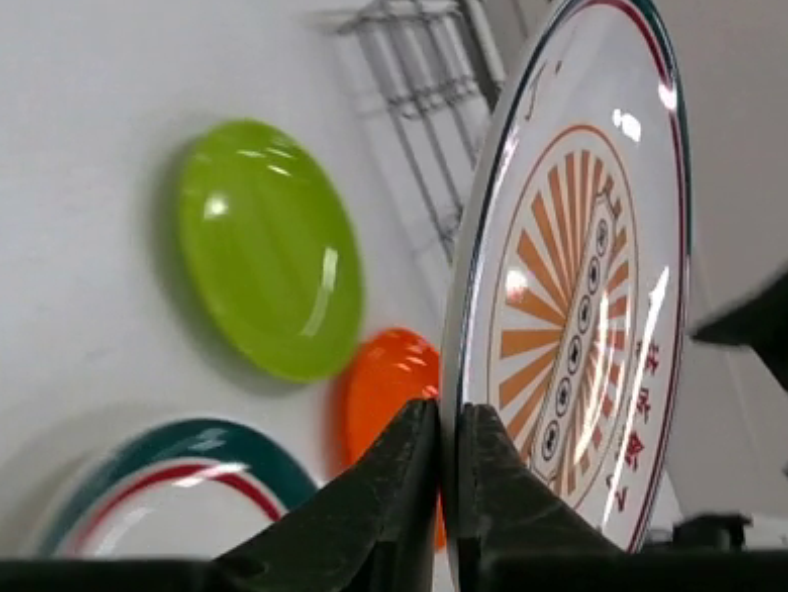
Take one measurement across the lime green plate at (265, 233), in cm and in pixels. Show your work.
Physical size ≈ 15.0 cm
Edges: (215, 128), (329, 375)
Size in the image = √((329 − 215)² + (375 − 128)²) = 272 px
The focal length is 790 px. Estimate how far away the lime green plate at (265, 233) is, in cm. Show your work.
Depth = focal length × physical size ÷ size in the image = 790 × 15.0 ÷ 272 = 43.6 cm
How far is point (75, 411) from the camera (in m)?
0.32
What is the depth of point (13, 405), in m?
0.30
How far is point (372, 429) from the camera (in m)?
0.50
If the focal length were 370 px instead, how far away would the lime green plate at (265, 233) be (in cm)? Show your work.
Depth = focal length × physical size ÷ size in the image = 370 × 15.0 ÷ 272 = 20.4 cm
